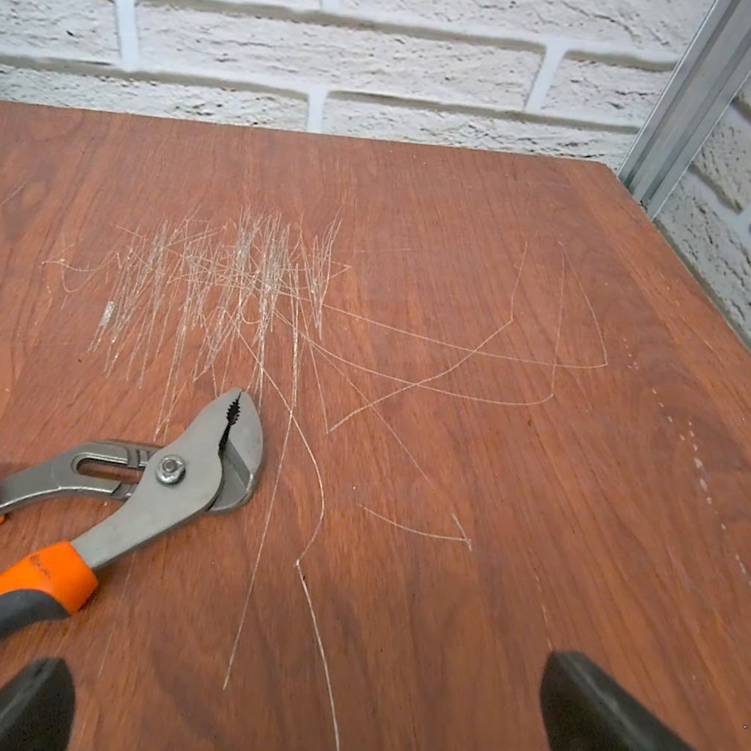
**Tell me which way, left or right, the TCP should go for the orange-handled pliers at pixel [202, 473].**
left

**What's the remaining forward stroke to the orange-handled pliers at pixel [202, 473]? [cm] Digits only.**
8.3

